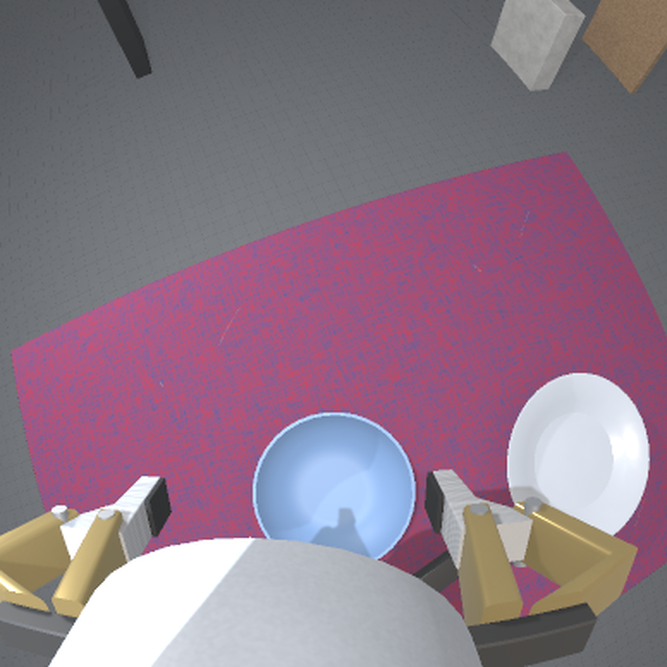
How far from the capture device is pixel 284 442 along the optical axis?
0.418 meters

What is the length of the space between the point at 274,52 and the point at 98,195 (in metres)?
1.017

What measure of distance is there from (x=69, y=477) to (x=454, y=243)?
0.531 meters

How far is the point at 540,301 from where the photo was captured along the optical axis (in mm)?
486

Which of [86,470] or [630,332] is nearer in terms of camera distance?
[86,470]

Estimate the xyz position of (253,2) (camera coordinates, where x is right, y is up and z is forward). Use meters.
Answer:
(-0.395, 1.785, 1.890)

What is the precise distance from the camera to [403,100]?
165.9 cm

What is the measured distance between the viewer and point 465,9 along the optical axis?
187.6cm

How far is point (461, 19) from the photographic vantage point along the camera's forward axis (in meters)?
1.844

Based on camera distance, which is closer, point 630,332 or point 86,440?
point 86,440

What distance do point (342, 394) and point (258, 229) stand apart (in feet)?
3.770

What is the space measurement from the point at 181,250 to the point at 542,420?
134.2cm

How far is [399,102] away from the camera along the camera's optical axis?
1656 millimetres

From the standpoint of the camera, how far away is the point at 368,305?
1.589 feet

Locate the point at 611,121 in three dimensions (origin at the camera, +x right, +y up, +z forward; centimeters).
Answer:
(133.0, 104.0, 167.3)

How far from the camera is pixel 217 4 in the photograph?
189.9 centimetres
